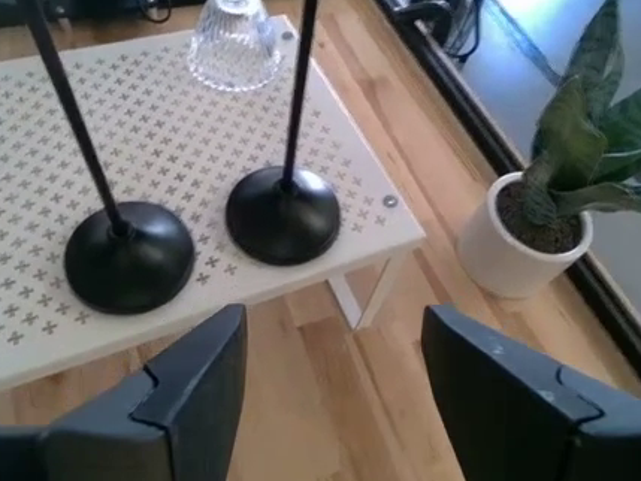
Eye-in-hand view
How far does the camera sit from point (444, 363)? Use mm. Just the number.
95
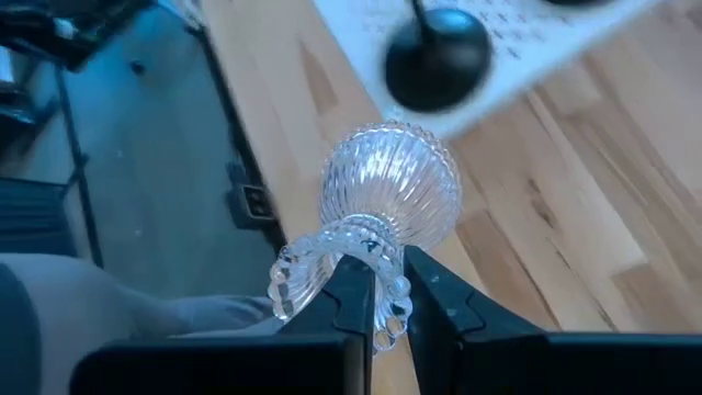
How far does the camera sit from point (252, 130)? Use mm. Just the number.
476
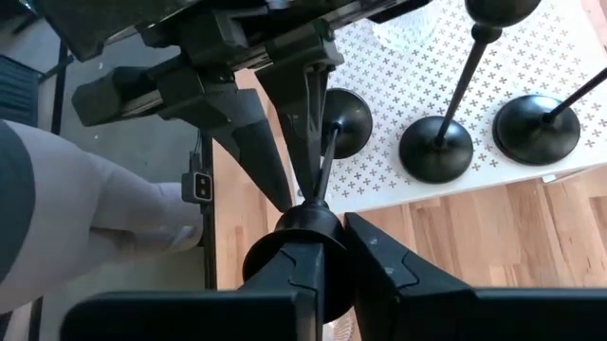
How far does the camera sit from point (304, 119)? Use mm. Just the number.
143
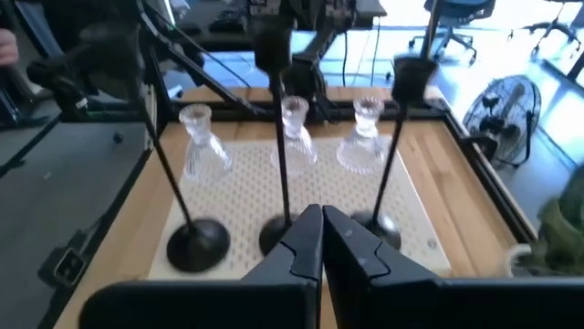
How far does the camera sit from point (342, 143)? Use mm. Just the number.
444
